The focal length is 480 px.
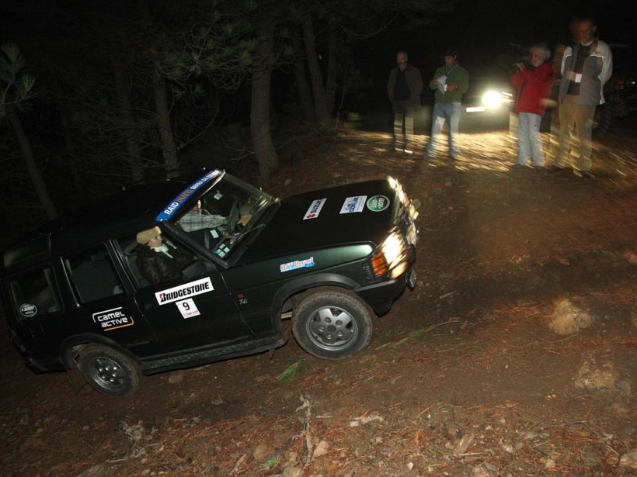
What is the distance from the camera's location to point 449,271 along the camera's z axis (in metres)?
5.79

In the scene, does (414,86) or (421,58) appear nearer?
(414,86)

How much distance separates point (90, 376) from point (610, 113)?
10598 mm

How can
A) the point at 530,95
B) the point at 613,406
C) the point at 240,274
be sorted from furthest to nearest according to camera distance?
the point at 530,95 → the point at 240,274 → the point at 613,406

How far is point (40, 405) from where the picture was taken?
18.8 ft

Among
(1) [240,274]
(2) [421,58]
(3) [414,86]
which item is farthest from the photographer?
(2) [421,58]

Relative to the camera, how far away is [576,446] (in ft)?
10.4

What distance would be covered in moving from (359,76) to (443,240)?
1019 centimetres

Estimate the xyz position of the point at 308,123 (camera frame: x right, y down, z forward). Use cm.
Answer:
(-29, -318, 1323)

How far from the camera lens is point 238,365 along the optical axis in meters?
5.23

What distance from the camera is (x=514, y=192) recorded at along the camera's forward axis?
7117 mm

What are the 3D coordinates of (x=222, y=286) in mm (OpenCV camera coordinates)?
(-912, 458, 4491)

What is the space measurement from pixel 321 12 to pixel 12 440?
8.44m

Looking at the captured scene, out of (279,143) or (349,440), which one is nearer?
(349,440)

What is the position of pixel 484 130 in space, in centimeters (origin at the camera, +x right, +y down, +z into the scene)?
(376, -245, 1096)

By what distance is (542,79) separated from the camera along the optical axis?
278 inches

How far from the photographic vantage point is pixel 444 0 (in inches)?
368

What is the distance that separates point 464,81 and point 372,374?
18.1ft

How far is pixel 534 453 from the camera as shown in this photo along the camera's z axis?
322 cm

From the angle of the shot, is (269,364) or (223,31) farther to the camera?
(223,31)

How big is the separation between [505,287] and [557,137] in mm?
5905

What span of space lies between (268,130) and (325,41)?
20.5 feet

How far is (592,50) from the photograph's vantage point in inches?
253
